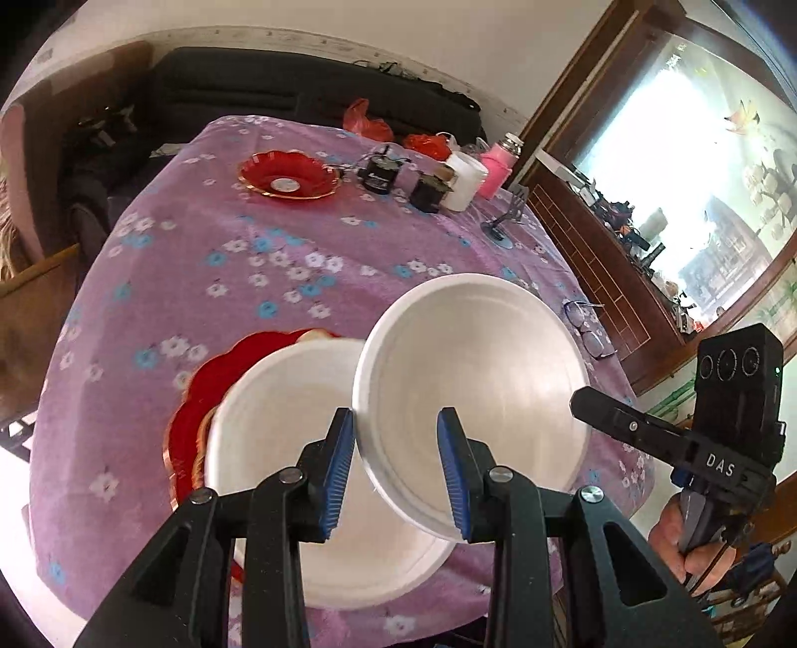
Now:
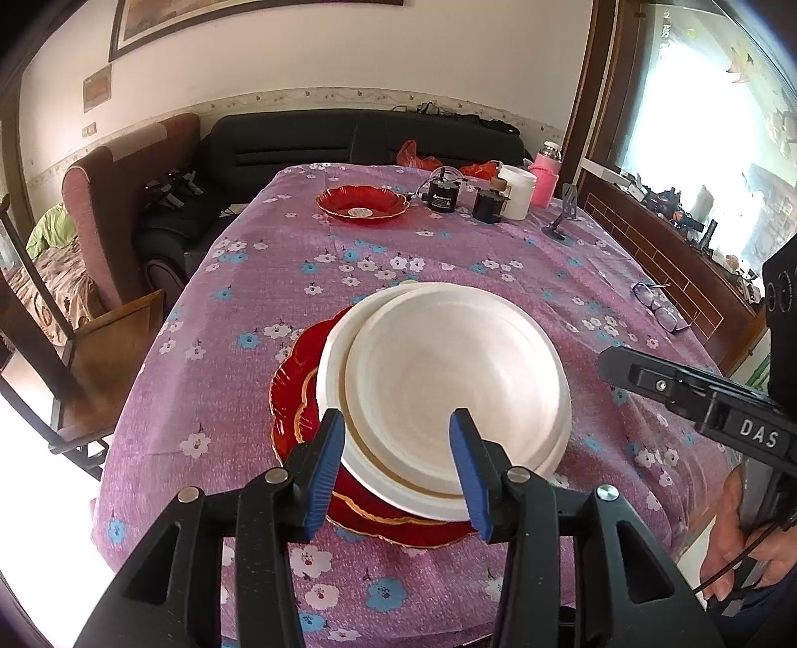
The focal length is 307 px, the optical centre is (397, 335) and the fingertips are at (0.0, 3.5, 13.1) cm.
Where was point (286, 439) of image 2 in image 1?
[183, 493]
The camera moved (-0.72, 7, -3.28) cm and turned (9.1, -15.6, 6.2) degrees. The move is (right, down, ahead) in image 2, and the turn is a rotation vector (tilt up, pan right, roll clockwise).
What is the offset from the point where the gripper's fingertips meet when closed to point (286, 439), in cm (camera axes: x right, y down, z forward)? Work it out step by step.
In image 1: (183, 493)
Lens distortion: too large to triangulate
Depth by eye: about 18.0 cm
Right of the camera: about -7.1 cm
Down from the camera: about 6.7 cm
From the fingertips = (right, down, depth) - fingertips = (-7.1, 6.7, 18.0) - (0.0, 3.5, 13.1) = (-7.1, 3.2, 4.9) cm
Between the fingers? no
